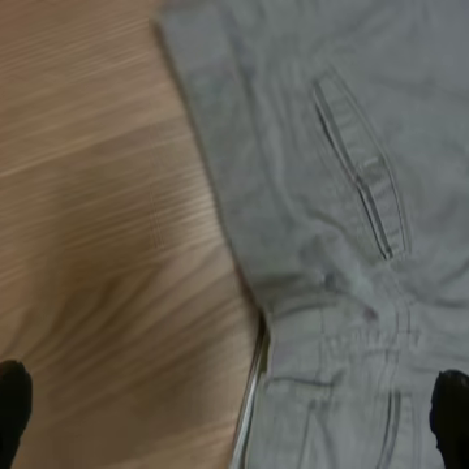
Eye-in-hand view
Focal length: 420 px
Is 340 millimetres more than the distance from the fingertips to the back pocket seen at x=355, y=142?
Yes
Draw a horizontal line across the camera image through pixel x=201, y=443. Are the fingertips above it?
Yes.
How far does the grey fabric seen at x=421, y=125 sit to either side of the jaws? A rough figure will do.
The sideways correction needed to align the end effector with the grey fabric seen at x=421, y=125 is 134 millimetres right.
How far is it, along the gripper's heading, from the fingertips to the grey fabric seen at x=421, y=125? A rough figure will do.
Projected onto the approach axis, the distance from the fingertips to the grey fabric seen at x=421, y=125 comes to 233 millimetres.
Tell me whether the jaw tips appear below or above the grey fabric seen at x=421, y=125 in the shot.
The jaw tips appear below the grey fabric seen at x=421, y=125 in the shot.
